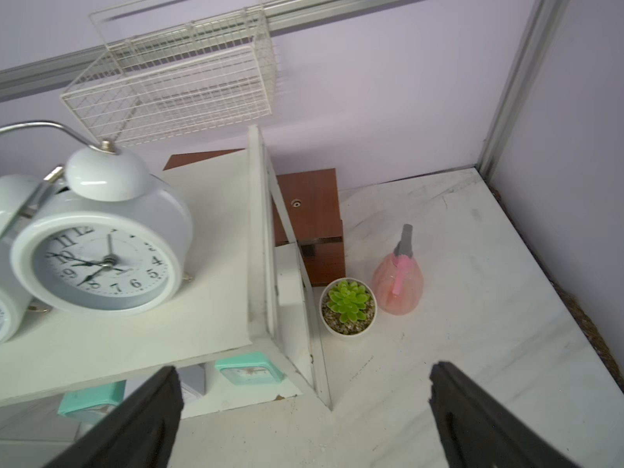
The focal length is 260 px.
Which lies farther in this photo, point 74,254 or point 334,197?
point 334,197

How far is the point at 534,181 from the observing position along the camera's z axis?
0.532 m

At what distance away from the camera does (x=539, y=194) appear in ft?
1.724

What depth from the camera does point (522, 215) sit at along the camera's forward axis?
0.581 metres

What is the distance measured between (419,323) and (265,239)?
0.400 meters

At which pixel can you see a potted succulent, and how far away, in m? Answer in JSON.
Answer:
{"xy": [348, 306], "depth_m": 0.399}

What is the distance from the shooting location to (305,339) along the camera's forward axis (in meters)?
0.329

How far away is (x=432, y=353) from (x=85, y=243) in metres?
0.483

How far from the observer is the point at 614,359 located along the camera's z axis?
421mm

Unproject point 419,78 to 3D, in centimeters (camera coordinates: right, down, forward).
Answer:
(20.2, -27.5, 49.9)

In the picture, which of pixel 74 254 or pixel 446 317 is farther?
pixel 446 317

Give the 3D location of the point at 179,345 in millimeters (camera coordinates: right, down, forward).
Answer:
(-86, 67, 168)

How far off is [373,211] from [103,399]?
559mm

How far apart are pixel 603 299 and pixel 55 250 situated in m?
0.673

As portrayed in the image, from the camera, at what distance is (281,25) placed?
407 millimetres

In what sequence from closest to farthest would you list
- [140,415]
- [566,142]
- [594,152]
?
[140,415] → [594,152] → [566,142]

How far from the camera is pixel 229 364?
10.51 inches

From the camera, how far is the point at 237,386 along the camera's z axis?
0.311 metres
